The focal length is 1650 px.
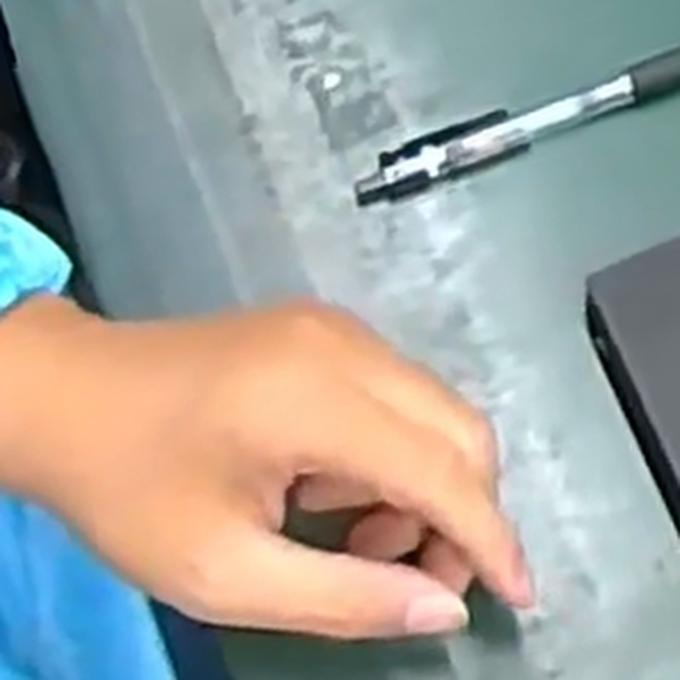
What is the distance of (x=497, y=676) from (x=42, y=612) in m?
0.223

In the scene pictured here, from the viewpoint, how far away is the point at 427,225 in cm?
50.1

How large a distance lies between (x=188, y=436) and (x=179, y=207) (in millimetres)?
118

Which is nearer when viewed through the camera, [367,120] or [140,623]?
[367,120]

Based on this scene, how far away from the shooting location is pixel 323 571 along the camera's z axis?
421 millimetres

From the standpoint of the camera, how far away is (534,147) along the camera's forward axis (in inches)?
19.90

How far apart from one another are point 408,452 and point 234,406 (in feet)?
0.145

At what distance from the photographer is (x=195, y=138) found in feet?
1.688

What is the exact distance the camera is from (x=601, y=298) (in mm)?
468

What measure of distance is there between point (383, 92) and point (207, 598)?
176mm

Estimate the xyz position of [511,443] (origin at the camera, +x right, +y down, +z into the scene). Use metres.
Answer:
(0.050, 0.030, 0.480)

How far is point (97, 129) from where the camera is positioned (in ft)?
1.721

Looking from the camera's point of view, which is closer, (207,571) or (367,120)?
(207,571)

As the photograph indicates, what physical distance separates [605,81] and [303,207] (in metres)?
0.101

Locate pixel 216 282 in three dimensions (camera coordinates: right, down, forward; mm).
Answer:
(-38, -18, 507)

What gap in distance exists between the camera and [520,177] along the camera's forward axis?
1.654 ft

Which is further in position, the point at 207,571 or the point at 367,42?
the point at 367,42

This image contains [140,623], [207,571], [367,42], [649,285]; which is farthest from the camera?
[140,623]

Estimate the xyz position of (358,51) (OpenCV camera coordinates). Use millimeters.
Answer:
(6, -91, 519)

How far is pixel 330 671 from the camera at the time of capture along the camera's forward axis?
18.96 inches

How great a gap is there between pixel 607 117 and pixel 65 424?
195 mm

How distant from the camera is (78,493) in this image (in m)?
0.431

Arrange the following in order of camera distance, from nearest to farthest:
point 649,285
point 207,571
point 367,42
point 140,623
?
point 207,571, point 649,285, point 367,42, point 140,623
